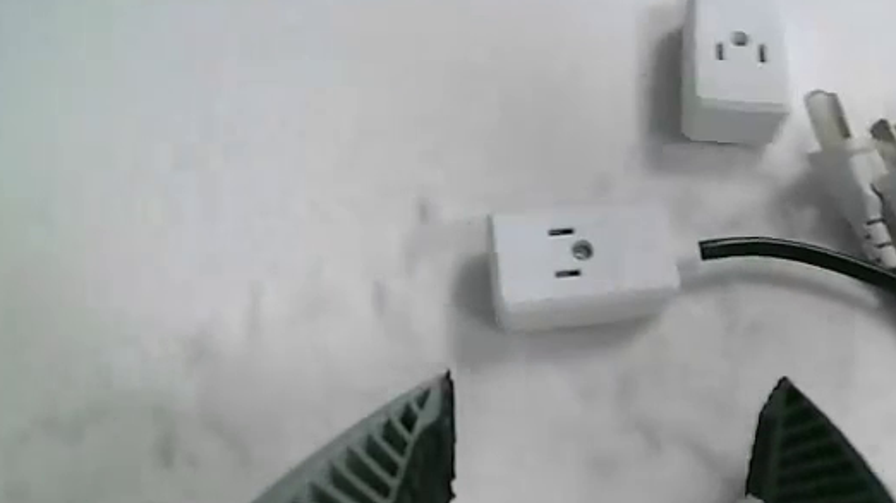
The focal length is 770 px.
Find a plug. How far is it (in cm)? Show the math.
Pixel: (584, 265)
Opposite edges: (491, 274), (672, 257)
Span in pixels = √((672 − 491)² + (274 − 257)²) = 182 px
True span ≈ 4.8 cm
Depth = focal length × true span / span in pixels = 770 × 4.8 / 182 = 20.3 cm
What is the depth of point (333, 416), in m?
0.211
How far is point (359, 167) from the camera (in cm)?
24.1
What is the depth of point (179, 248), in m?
0.232
